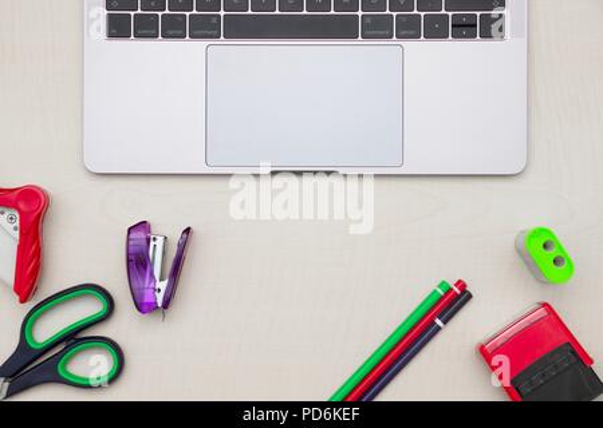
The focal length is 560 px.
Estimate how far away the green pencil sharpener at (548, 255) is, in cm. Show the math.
Opposite edges: (526, 229), (564, 283)
Real span ≈ 6.4 cm
Apparent span = √((564 − 526)² + (283 − 229)²) = 66 px
Depth = focal length × real span ÷ apparent span = 560 × 6.4 ÷ 66 = 54.3 cm
